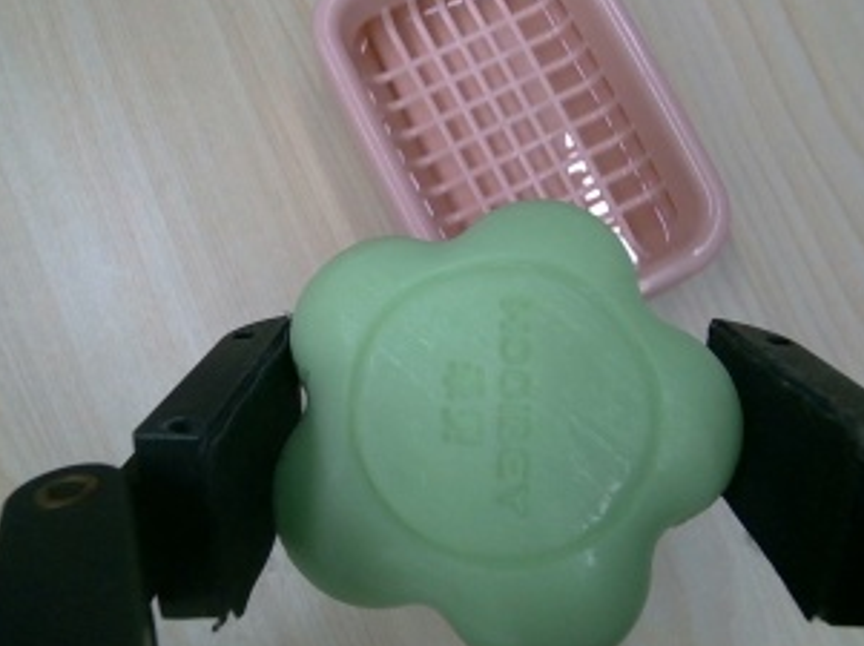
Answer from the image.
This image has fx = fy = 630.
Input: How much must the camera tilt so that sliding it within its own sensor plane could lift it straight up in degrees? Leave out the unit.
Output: 85
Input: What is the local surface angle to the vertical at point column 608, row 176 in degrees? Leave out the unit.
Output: 83
